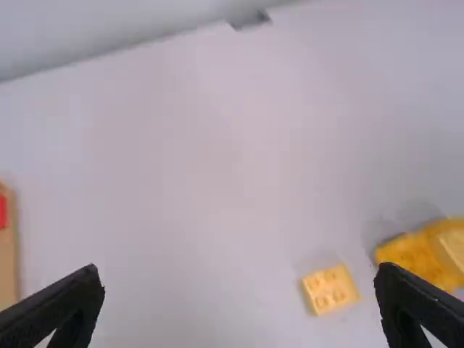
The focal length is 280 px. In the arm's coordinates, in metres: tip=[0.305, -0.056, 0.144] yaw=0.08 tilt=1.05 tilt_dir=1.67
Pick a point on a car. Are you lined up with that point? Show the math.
Car: at (417, 259)
Going straight down, the gripper lands at: (247, 331)
Offset right in the image ≈ 0.154 m
Offset up in the image ≈ 0.053 m
Image right, in the arm's axes = (cos(yaw), sin(yaw)) = (cos(0.08), sin(0.08)) = (0.997, 0.080)
Image up, in the arm's axes = (-sin(yaw), cos(yaw)) = (-0.080, 0.997)
Move = offset right × image right + offset up × image up = 0.154 × (0.997, 0.080) + 0.053 × (-0.080, 0.997) = (0.149, 0.065) m
Goal = tip + move = (0.305, -0.056) + (0.149, 0.065) = (0.454, 0.009) m
Distance to move = √(0.149² + 0.065²) = 0.163 m
Lined up (within 0.02 m)? 0.163 ≥ 0.02, so no
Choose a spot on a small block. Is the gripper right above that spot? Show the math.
Small block: at (331, 289)
Going straight down, the gripper lands at: (247, 331)
Offset right in the image ≈ 0.074 m
Offset up in the image ≈ 0.029 m
Image right, in the arm's axes = (cos(yaw), sin(yaw)) = (cos(0.08), sin(0.08)) = (0.997, 0.080)
Image up, in the arm's axes = (-sin(yaw), cos(yaw)) = (-0.080, 0.997)
Move = offset right × image right + offset up × image up = 0.074 × (0.997, 0.080) + 0.029 × (-0.080, 0.997) = (0.071, 0.035) m
Goal = tip + move = (0.305, -0.056) + (0.071, 0.035) = (0.376, -0.021) m
Distance to move = √(0.071² + 0.035²) = 0.079 m
Lined up (within 0.02 m)? 0.079 ≥ 0.02, so no
